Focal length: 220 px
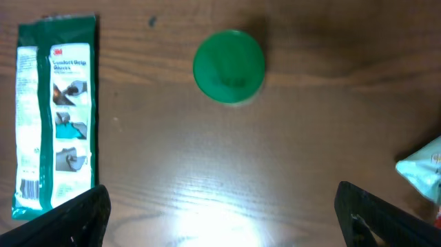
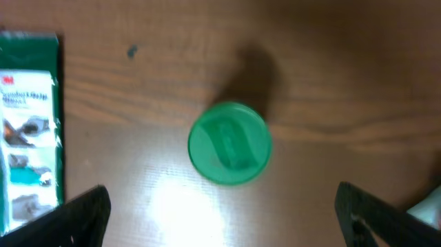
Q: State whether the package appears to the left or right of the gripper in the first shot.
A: right
